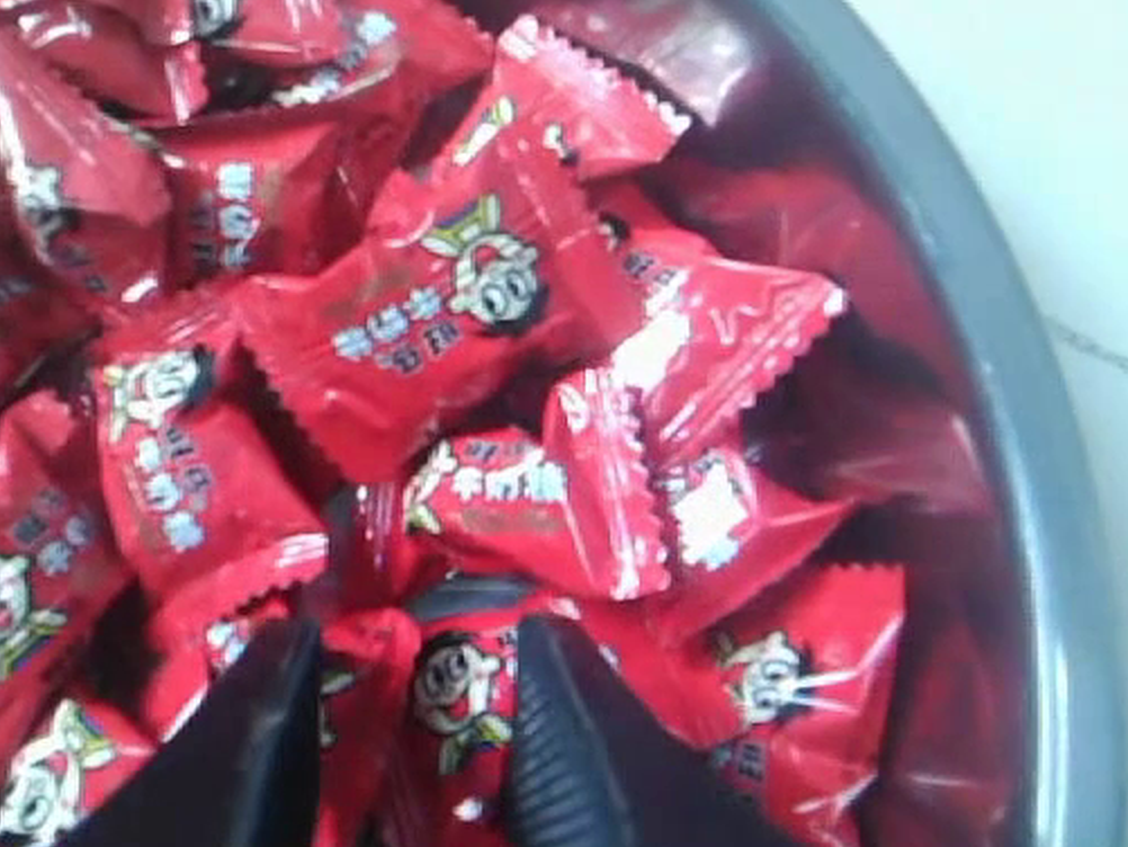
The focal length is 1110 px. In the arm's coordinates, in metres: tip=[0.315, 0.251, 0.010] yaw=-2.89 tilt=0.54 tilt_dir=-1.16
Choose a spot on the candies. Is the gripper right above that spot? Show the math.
Candies: at (451, 311)
Where the gripper would land: (420, 691)
Offset right in the picture: about 0.003 m
Offset up in the picture: about 0.041 m
Picture right, in the arm's axes = (cos(yaw), sin(yaw)) = (cos(-2.89), sin(-2.89)) = (-0.969, -0.249)
Picture up, in the arm's axes = (-sin(yaw), cos(yaw)) = (0.249, -0.969)
Move = offset right * picture right + offset up * picture up = 0.003 * (-0.969, -0.249) + 0.041 * (0.249, -0.969) = (0.007, -0.040) m
New position = tip + move = (0.315, 0.251) + (0.007, -0.040) = (0.322, 0.211) m
Length of the move = sqrt(0.007^2 + (-0.040)^2) = 0.041 m
Lined up (within 0.02 m)? 0.041 >= 0.02, so no
